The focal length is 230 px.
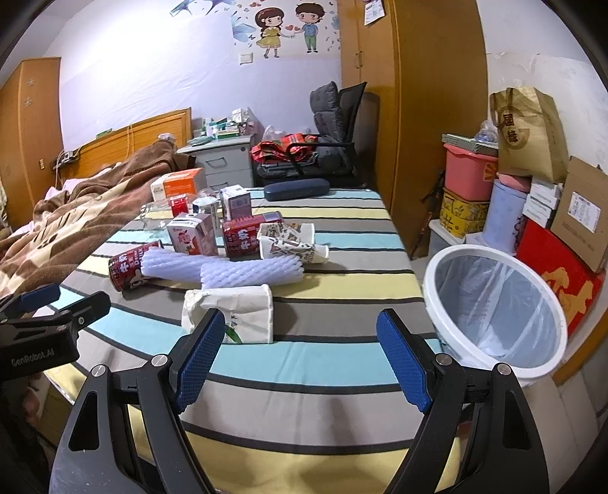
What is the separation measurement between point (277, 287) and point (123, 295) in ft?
0.692

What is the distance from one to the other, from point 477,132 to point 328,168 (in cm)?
75.2

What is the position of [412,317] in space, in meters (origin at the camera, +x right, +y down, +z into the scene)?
(0.116, 0.065, 0.209)

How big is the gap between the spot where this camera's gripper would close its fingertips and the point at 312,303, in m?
0.111

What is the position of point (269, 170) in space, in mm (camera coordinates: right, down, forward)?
(-120, -345, 945)

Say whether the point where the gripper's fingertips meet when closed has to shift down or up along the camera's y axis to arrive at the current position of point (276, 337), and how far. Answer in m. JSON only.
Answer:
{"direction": "down", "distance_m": 0.040}

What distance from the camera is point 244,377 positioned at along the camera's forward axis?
0.546 ft

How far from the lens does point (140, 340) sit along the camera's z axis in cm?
18.9

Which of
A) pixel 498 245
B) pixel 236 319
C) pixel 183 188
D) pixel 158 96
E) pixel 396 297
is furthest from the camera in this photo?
pixel 158 96

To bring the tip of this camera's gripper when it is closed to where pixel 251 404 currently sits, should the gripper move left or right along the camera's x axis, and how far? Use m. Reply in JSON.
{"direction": "left", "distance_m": 0.036}

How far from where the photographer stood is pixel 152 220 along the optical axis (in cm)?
37.0

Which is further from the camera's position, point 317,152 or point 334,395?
point 317,152

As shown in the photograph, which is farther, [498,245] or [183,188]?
[498,245]

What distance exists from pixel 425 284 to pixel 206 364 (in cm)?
23.9

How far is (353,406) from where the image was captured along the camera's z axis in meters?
0.142

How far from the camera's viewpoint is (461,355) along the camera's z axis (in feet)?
0.521

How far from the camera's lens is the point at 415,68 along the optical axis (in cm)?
60.4

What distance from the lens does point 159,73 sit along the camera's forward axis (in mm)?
1058

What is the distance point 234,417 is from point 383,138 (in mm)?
1045

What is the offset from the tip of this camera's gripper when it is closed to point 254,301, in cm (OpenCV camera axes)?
(-3.9, 0.6, 7.2)

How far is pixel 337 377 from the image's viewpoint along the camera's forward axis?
16.5cm

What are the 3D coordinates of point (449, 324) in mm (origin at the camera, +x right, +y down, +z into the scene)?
(144, 69, 181)

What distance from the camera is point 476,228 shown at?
77.2cm

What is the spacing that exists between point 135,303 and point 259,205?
311mm

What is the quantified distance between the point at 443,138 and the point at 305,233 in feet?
2.875

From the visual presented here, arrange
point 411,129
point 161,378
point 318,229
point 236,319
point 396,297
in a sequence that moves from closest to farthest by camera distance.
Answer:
point 161,378 < point 236,319 < point 396,297 < point 318,229 < point 411,129

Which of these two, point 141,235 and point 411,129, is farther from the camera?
point 411,129
